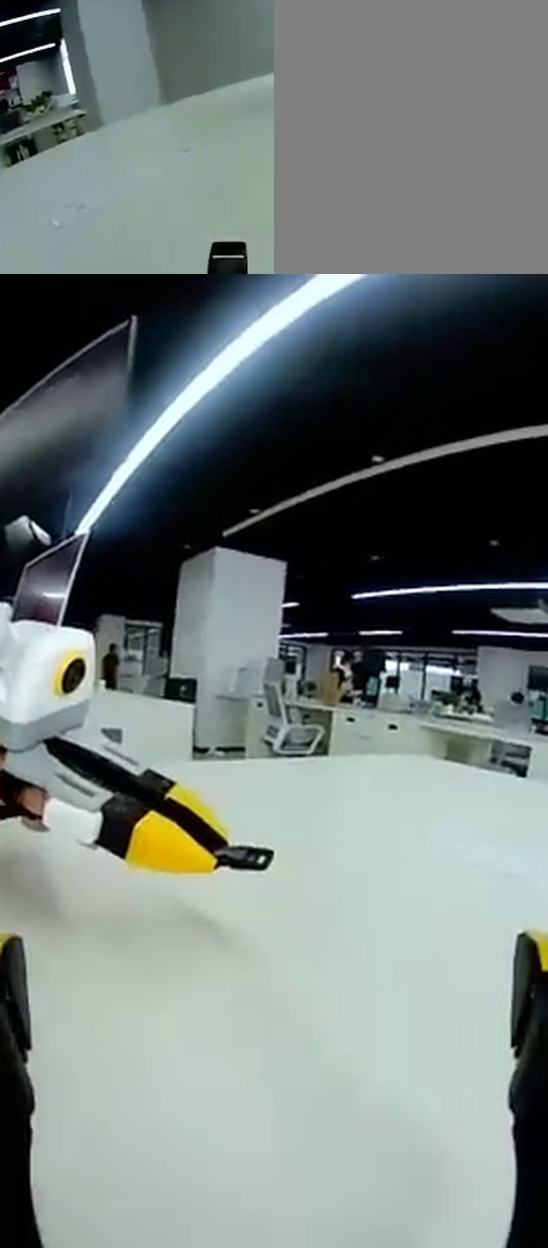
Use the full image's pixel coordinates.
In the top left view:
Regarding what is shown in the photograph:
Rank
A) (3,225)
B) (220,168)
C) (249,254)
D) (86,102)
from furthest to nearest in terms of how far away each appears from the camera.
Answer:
(86,102) > (3,225) > (220,168) > (249,254)

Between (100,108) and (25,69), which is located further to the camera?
(25,69)

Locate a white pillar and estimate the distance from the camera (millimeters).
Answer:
[103, 25], 2517 millimeters

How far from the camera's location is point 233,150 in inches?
15.93

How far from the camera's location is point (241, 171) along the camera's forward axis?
329 mm

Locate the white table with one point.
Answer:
(86, 217)

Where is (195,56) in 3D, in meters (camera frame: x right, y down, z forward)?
(0.646, -0.950, 3.144)

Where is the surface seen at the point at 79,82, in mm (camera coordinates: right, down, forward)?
(-611, -555, 2859)

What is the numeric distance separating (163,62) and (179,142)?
3.305 metres

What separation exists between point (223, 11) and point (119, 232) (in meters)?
2.831

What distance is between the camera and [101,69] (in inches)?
100.88

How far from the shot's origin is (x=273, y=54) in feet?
7.512

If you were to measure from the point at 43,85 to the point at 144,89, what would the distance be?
363.2 cm

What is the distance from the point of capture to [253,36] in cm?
239.8

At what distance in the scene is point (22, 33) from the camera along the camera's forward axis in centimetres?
531.9

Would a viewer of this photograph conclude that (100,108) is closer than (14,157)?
Yes

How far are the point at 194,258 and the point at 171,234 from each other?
45 millimetres

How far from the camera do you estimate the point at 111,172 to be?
18.74 inches

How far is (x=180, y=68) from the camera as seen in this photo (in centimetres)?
341.5
